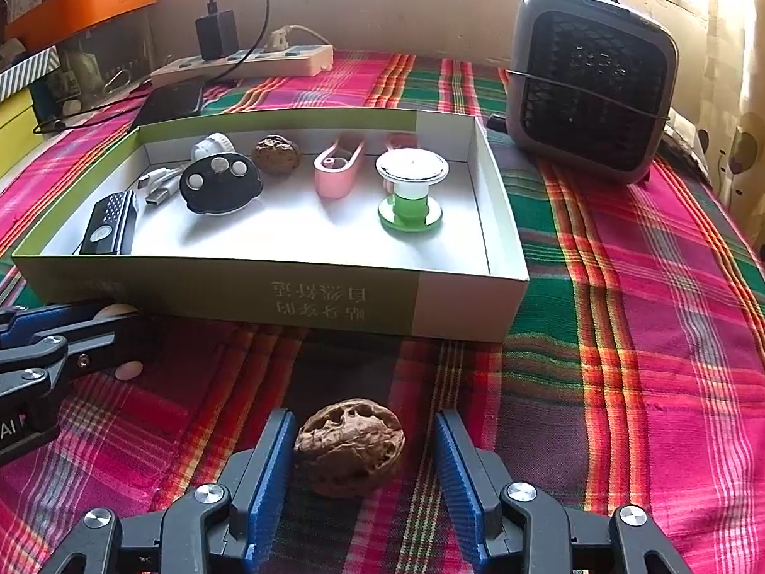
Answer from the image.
Let's figure out how wide the loose walnut at pixel (349, 445) is.
=> Around 31 millimeters.
Find the real distance, not the image one, between the plaid-covered worktop at pixel (646, 339) and the loose walnut at pixel (349, 445).
=> Around 147 millimeters.
I want the one farther from the camera, the loose walnut at pixel (349, 445) or the plaid-covered worktop at pixel (646, 339).
=> The plaid-covered worktop.
